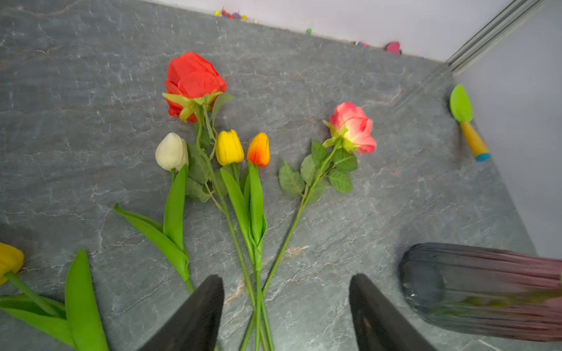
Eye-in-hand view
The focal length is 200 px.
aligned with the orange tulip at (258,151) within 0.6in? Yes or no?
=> No.
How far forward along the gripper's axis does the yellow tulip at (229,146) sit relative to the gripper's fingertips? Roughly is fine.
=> 7in.
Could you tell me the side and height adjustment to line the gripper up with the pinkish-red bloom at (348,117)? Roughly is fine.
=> Right: 4in, up: 1in.
